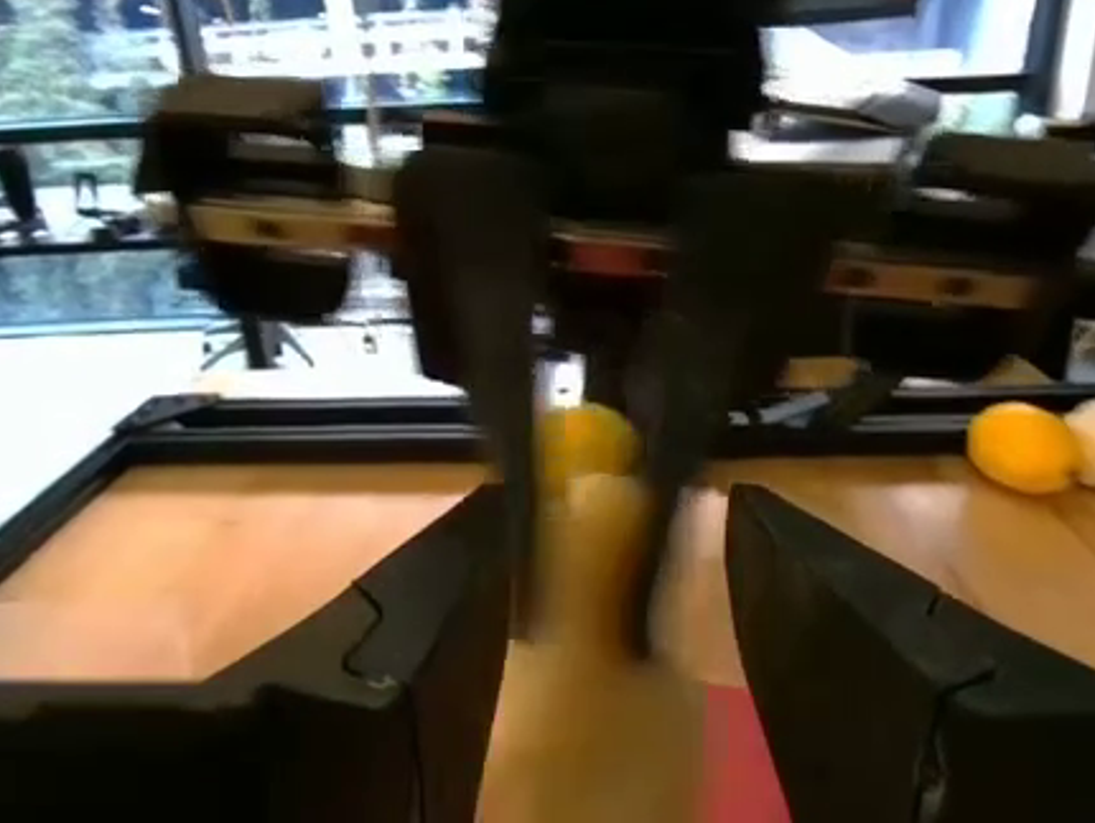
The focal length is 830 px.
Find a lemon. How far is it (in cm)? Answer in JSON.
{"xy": [1022, 442], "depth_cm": 50.3}
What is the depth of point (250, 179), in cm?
16.8
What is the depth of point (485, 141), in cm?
16.0
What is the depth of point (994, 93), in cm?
298.6
